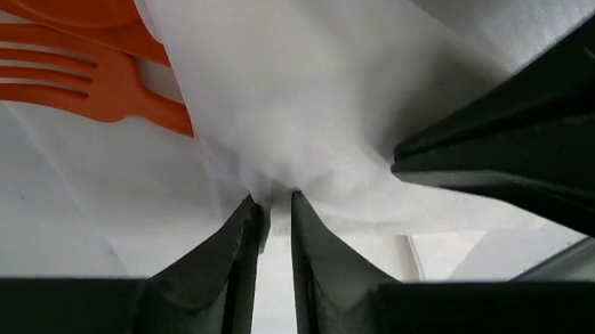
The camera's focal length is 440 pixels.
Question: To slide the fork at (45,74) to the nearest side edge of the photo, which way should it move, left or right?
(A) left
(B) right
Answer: A

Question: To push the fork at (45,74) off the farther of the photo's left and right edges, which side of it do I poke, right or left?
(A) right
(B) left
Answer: B

